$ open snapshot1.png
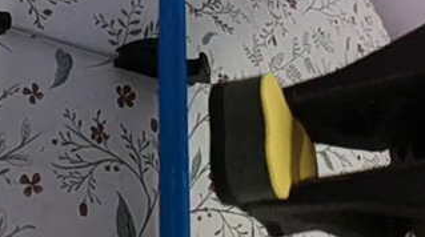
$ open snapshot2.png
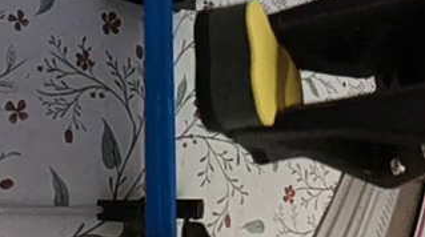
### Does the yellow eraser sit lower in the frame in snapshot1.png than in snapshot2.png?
Yes

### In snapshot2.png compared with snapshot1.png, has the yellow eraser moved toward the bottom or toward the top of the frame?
Toward the top

